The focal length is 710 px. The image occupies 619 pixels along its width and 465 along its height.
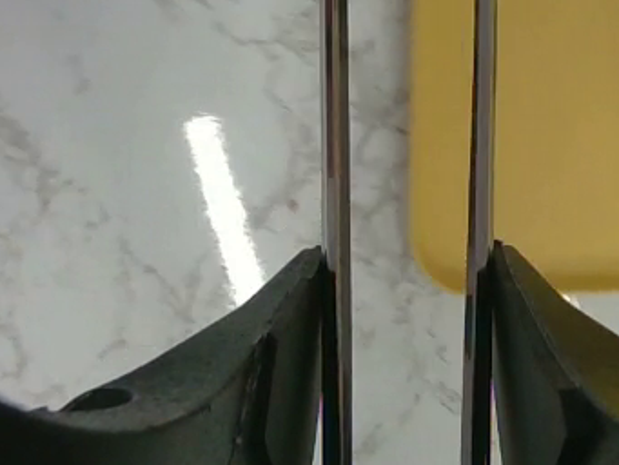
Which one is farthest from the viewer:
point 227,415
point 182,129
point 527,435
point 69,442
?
point 182,129

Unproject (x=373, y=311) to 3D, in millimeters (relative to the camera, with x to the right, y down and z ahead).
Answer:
(34, 41, 380)

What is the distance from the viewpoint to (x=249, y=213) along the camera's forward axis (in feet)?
1.206

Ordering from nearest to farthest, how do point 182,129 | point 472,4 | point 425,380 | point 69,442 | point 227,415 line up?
1. point 69,442
2. point 227,415
3. point 472,4
4. point 182,129
5. point 425,380

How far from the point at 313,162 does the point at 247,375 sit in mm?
278

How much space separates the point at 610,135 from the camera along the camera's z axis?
0.349m

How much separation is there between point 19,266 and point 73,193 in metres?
0.046

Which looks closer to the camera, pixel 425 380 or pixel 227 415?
pixel 227 415

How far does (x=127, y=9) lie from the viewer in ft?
1.126

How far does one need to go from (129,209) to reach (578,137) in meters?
0.229

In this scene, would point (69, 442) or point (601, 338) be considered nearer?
point (69, 442)

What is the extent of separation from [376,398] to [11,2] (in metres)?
0.268

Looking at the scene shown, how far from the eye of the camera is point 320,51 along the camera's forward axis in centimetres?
34.4

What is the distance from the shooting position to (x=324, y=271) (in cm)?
13.4

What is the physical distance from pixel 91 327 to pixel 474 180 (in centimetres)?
20.8

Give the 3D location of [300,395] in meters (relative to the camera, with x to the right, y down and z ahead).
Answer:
(-0.001, 0.024, 0.109)

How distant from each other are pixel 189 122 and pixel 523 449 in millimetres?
284

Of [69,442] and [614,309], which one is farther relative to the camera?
[614,309]

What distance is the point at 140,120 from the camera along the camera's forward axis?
1.171 ft

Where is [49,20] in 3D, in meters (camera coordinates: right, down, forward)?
(-0.121, -0.100, 0.346)

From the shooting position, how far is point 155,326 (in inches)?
15.14

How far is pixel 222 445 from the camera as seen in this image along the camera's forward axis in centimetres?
6.9

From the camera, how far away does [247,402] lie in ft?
0.265
